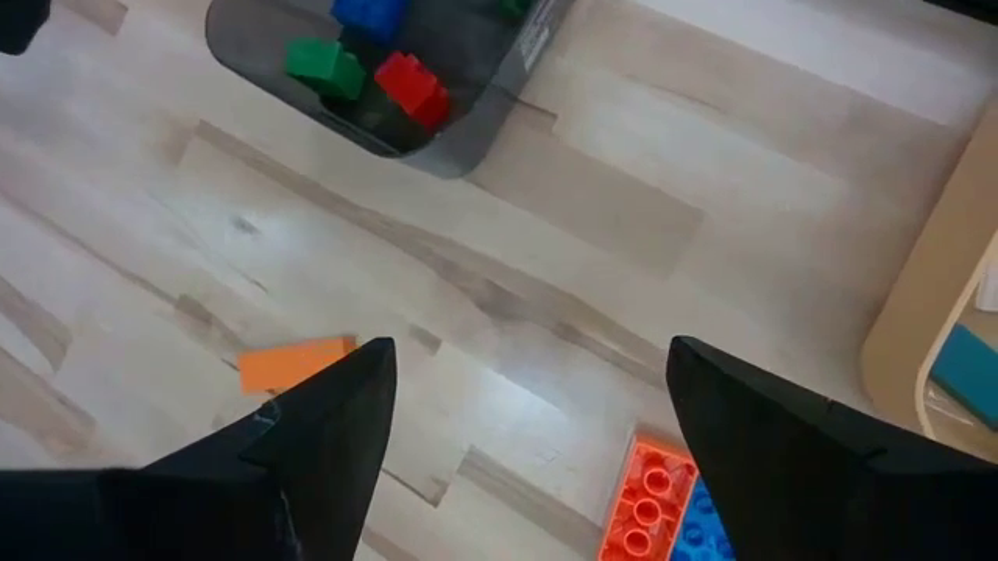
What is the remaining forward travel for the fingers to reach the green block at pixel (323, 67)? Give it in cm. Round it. 21 cm.
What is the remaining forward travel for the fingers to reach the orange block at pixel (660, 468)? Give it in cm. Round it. 10 cm.
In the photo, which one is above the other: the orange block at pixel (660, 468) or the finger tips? The finger tips.
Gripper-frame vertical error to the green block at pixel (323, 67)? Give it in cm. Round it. 7 cm up.
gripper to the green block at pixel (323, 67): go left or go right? Left.
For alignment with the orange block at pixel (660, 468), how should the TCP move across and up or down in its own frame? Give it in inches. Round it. 3 in to the right; 5 in down.
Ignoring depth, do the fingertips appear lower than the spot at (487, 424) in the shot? No.
